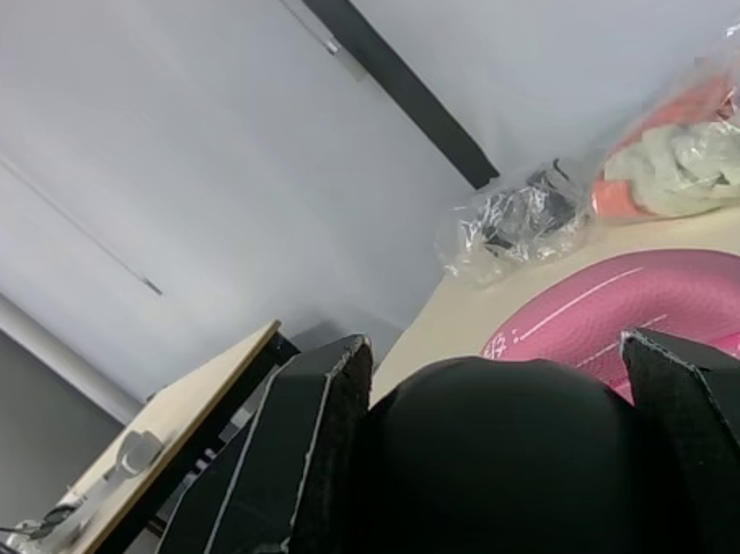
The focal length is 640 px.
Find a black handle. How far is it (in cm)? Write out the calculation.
Location: (502, 497)
Endpoints: (359, 532), (685, 532)
Size in the image = 685 - 359 = 326 px
Actual size ~ 3.7 cm
Depth = focal length * actual size / size in the image = 640 * 3.7 / 326 = 7.3 cm
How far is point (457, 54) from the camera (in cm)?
91.7
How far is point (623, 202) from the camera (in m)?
0.57
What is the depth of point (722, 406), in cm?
6.9
